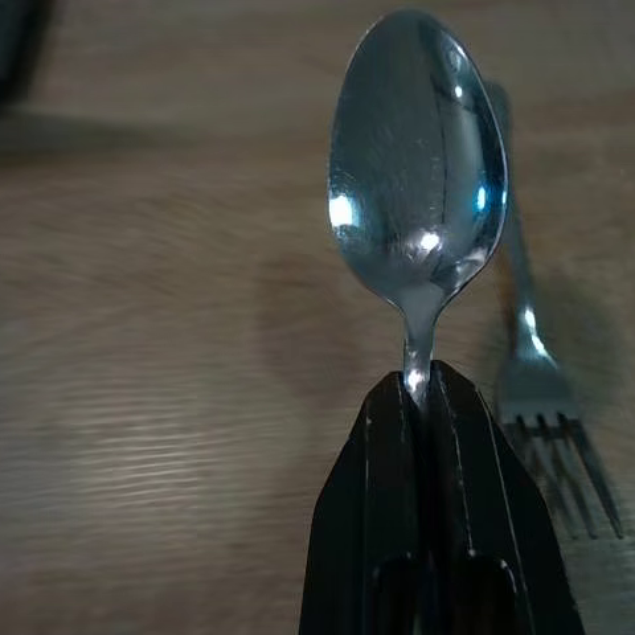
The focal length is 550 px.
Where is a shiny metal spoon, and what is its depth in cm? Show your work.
Pixel: (417, 166)
Edges: (330, 210), (506, 210)
Span in the image = 506 - 330 = 176 px
Real span ≈ 3.9 cm
Distance = focal length × real span / span in the image = 550 × 3.9 / 176 = 12.2 cm
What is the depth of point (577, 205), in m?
0.205
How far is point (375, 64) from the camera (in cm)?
11.9
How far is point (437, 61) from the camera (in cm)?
11.5
